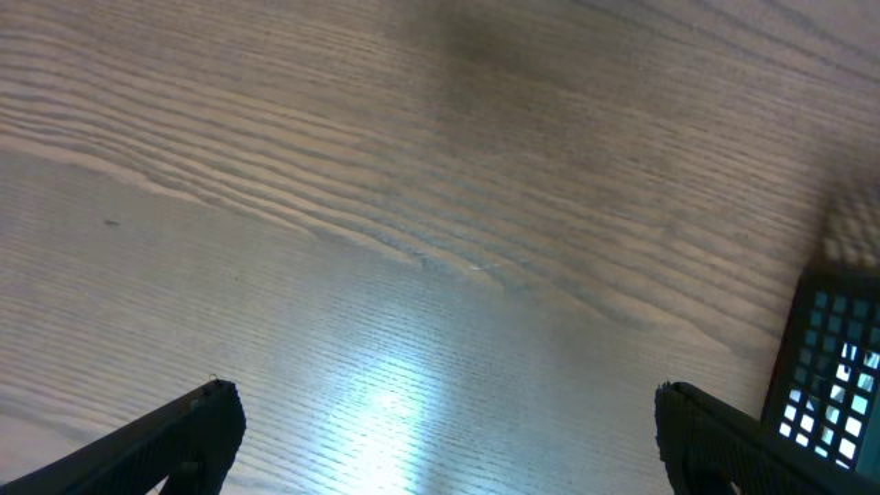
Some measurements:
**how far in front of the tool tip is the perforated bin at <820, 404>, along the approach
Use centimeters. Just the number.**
13.3

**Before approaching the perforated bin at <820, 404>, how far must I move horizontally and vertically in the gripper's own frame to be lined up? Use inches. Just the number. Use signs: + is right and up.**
(+9.2, -5.3)

